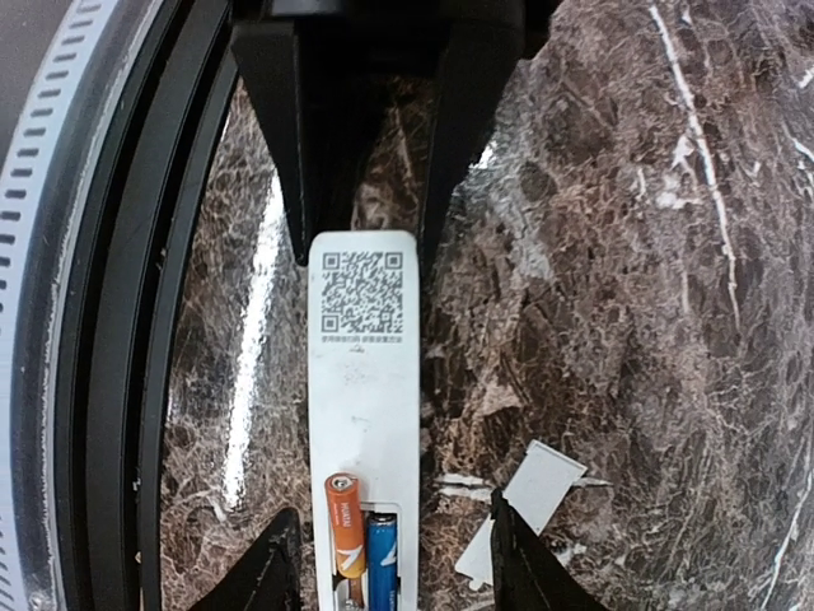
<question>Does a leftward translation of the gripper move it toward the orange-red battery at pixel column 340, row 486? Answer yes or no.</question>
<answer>Yes</answer>
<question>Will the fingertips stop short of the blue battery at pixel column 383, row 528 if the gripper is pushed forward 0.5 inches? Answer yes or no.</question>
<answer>Yes</answer>
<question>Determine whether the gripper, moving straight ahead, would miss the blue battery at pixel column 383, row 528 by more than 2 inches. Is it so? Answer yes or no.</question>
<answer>No</answer>
